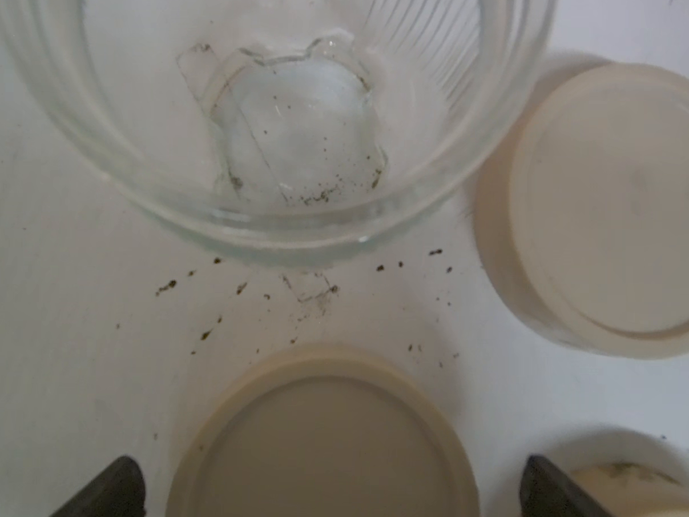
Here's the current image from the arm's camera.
1. Is the beige lid seen at 620,221 on the left or right of the gripper as seen in the photo? Use a full sentence.
For alignment with the beige lid seen at 620,221, the direction of travel is right.
2. Should the gripper go up or down in the onboard camera view so it's aimed squarely at the beige lid seen at 620,221? Use a full sentence.
To be aimed dead at the beige lid seen at 620,221, I should move in my camera view up.
3. 72 millimeters forward along the gripper axis — would that still leave it short of the beige lid seen at 620,221?
no
